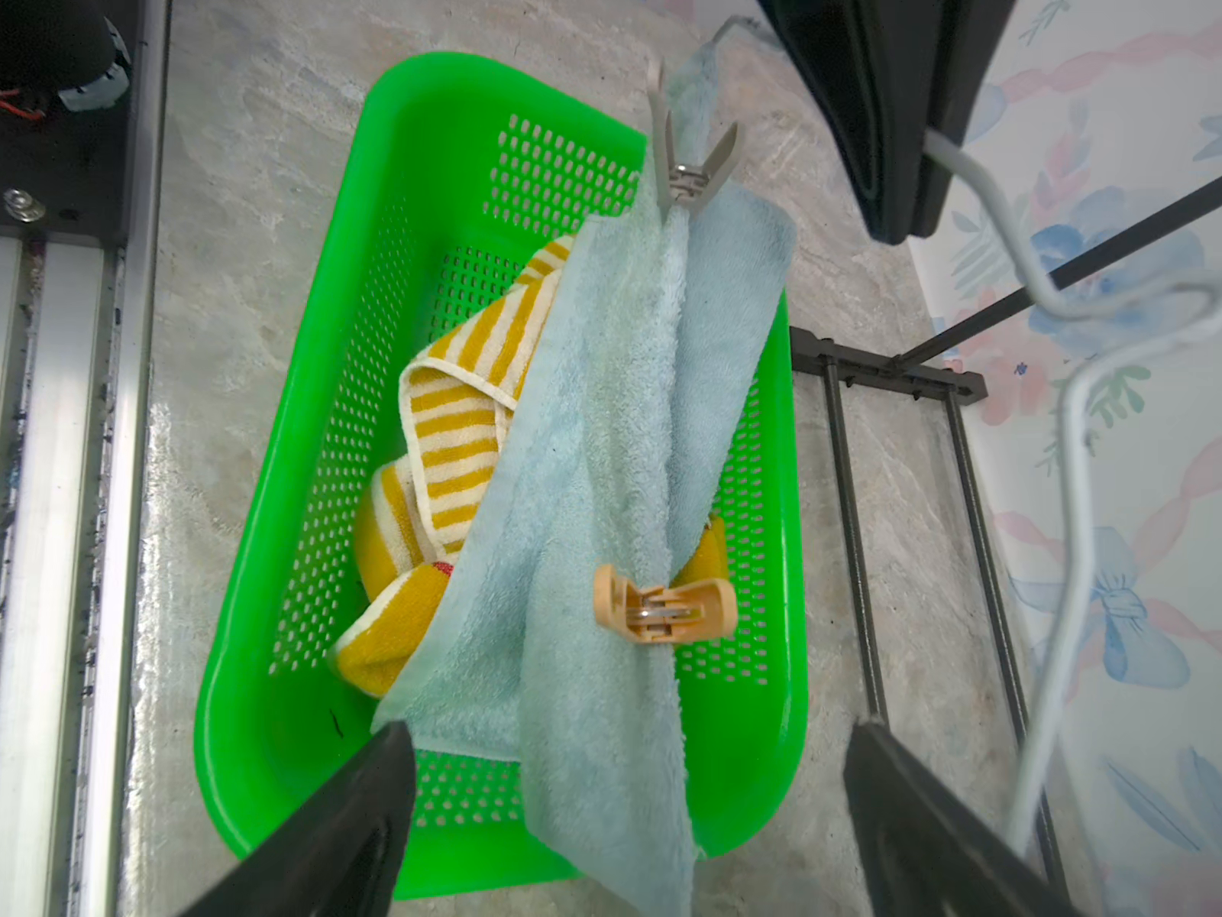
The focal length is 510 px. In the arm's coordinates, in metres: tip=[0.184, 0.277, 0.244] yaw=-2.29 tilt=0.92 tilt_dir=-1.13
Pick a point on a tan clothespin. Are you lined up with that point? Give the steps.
Tan clothespin: at (693, 613)
Where the gripper would land if lowered straight down: (462, 695)
Gap right in the picture ≈ 0.028 m
Gap up in the picture ≈ 0.026 m
Picture right, in the arm's axes = (cos(yaw), sin(yaw)) = (cos(-2.29), sin(-2.29)) = (-0.659, -0.752)
Picture up, in the arm's axes = (-sin(yaw), cos(yaw)) = (0.752, -0.659)
Move = gap right * picture right + gap up * picture up = 0.028 * (-0.659, -0.752) + 0.026 * (0.752, -0.659) = (0.001, -0.038) m
New position = tip + move = (0.184, 0.277) + (0.001, -0.038) = (0.185, 0.239) m
Length of the move = sqrt(0.001^2 + (-0.038)^2) = 0.038 m
Lined up (within 0.02 m)? 0.038 >= 0.02, so no
